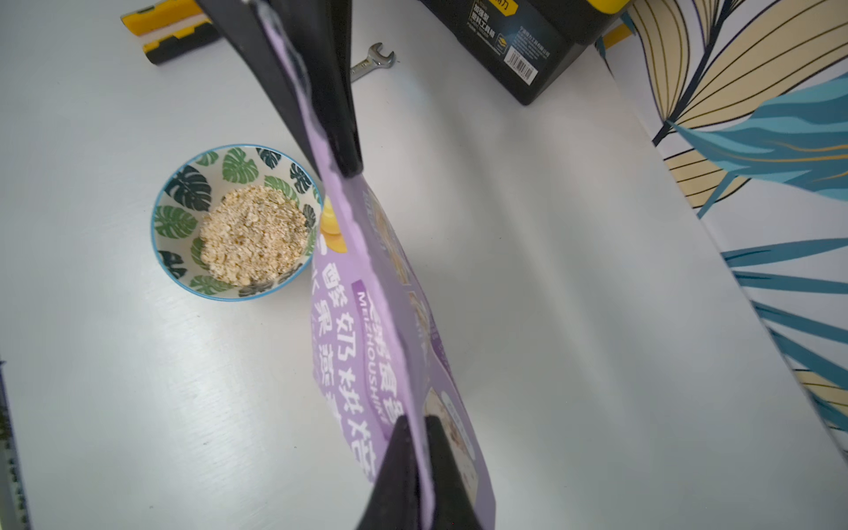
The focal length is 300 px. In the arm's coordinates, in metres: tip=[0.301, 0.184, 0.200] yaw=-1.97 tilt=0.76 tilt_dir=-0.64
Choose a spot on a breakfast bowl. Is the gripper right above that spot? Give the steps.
Breakfast bowl: at (183, 181)
Where the gripper would land: (372, 375)
Error right in the picture ≈ -0.159 m
Error up in the picture ≈ 0.139 m
Picture right, in the arm's axes = (cos(yaw), sin(yaw)) = (cos(-1.97), sin(-1.97)) = (-0.389, -0.921)
Picture up, in the arm's axes = (-sin(yaw), cos(yaw)) = (0.921, -0.389)
Move = error right * picture right + error up * picture up = -0.159 * (-0.389, -0.921) + 0.139 * (0.921, -0.389) = (0.190, 0.092) m
Target = tip + move = (0.301, 0.184) + (0.190, 0.092) = (0.491, 0.276) m
Distance to move = sqrt(0.190^2 + 0.092^2) = 0.211 m
Lined up (within 0.02 m)? 0.211 >= 0.02, so no
